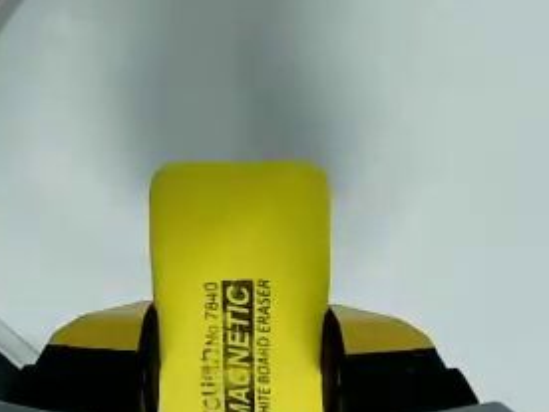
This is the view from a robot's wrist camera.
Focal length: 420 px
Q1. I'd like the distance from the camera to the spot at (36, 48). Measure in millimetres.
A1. approx. 174 millimetres

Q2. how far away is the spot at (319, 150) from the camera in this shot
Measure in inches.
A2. approx. 7.4 inches

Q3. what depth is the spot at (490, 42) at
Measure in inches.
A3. approx. 7.5 inches

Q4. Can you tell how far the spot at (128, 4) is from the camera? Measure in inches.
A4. approx. 6.9 inches

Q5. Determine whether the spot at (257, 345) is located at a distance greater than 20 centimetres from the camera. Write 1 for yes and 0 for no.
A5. 0

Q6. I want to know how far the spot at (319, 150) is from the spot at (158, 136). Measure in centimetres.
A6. approx. 7.3 centimetres

